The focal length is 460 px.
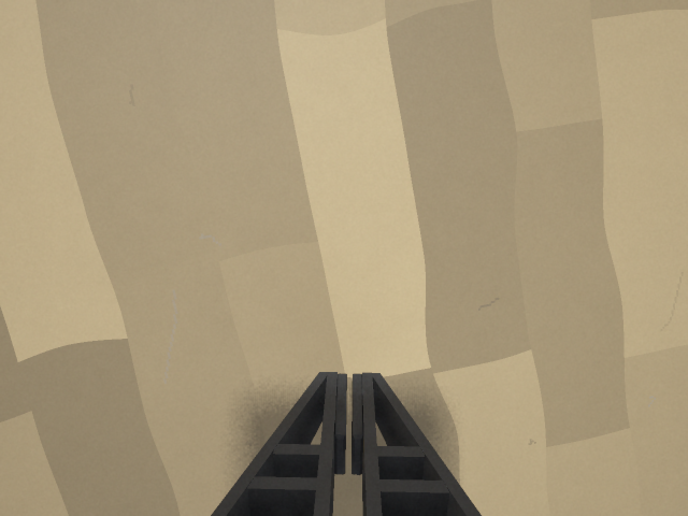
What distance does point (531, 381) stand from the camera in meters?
0.093

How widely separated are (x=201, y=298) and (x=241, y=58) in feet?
0.139

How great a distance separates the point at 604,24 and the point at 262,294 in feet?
0.263

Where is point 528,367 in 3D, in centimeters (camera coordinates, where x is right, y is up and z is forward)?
(3.7, -2.2, 9.2)

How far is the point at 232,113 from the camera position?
7.9 cm

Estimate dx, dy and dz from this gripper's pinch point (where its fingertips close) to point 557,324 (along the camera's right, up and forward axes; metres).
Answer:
(0.042, 0.010, 0.011)

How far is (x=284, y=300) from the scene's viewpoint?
8.4 centimetres

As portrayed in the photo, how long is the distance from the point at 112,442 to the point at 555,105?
0.340 ft

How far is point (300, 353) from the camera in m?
0.086

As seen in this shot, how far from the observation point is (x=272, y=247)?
83 mm

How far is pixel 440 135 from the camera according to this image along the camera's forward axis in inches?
3.28

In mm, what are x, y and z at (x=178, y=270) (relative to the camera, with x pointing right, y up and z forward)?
(-30, -2, 82)

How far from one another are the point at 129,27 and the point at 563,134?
0.079 m

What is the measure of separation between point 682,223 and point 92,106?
11.2cm

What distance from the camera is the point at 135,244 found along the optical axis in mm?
80

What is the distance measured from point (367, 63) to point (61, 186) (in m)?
0.057

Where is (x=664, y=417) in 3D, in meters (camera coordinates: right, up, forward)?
(0.068, -0.034, 0.097)

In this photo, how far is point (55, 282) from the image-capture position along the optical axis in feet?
0.261

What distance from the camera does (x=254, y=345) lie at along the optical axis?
85 mm

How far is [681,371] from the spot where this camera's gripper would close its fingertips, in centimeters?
7.2
